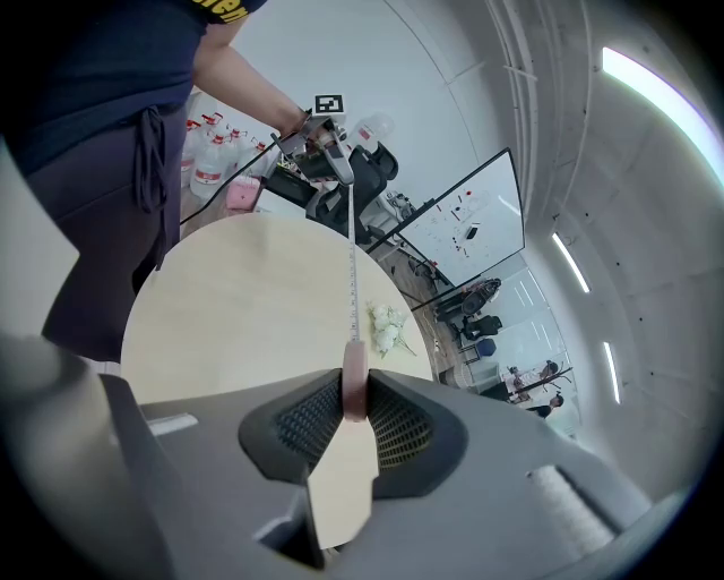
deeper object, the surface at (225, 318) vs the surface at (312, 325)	The surface at (312, 325)
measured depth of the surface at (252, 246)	397 millimeters
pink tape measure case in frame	Yes
